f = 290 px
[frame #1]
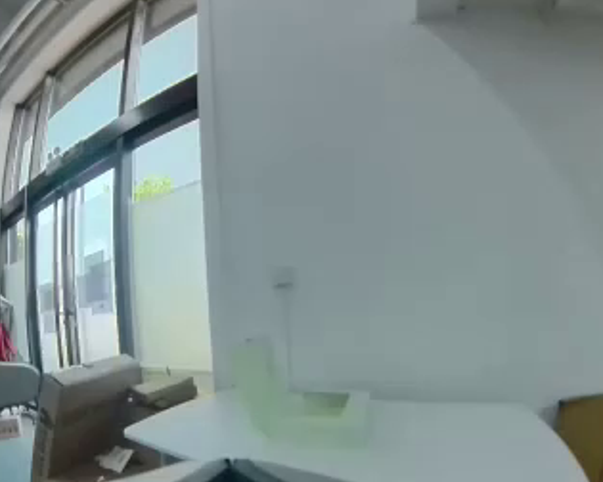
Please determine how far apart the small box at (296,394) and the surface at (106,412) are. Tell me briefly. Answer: Around 82 cm, point to point.
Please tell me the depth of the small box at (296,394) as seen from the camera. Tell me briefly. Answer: 93 cm or so.
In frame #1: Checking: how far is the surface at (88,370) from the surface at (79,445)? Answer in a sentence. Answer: It's about 33 cm.
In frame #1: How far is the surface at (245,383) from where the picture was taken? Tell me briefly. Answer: Approximately 69 cm.
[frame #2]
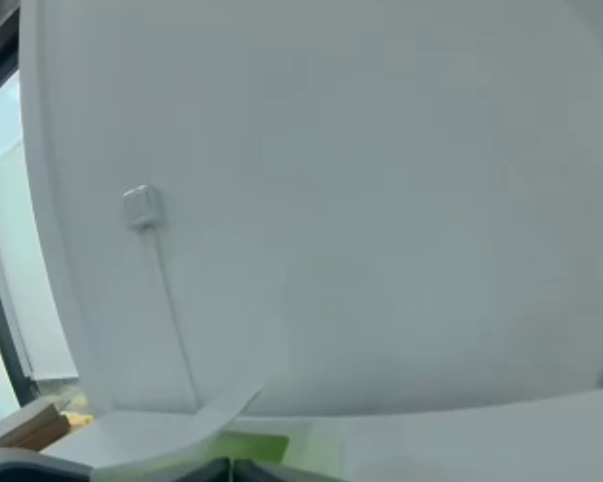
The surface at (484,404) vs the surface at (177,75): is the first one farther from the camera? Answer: No.
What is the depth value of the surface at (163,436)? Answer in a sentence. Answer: It's 45 cm away.
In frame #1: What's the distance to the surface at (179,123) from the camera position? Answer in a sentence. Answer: It's roughly 204 cm from the lens.
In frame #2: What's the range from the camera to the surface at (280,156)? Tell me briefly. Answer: 58 cm, roughly.
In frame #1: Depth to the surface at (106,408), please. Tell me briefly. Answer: About 88 cm from the camera.
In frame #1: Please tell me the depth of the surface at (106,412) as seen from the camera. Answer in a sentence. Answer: The surface at (106,412) sits about 88 cm away.
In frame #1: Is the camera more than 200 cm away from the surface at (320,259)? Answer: No.
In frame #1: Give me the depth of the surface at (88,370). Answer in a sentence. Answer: It's about 83 cm away.
